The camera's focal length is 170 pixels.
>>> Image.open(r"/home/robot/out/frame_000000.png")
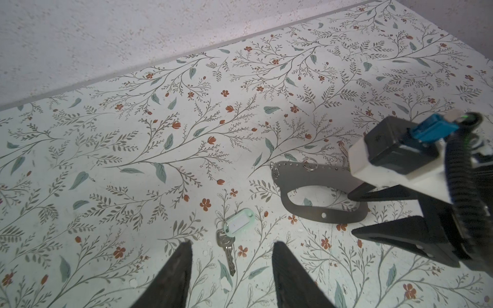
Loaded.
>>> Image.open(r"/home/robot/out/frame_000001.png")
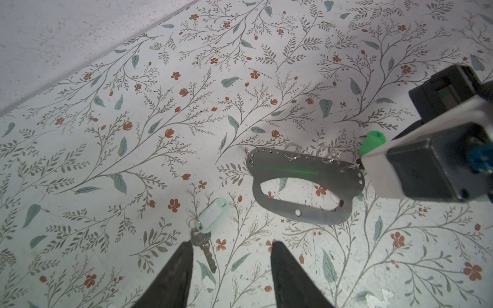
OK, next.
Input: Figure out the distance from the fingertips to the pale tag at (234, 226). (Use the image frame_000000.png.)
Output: ~15.6cm
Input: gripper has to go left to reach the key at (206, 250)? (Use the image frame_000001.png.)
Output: yes
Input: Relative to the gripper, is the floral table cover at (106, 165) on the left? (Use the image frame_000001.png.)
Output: yes
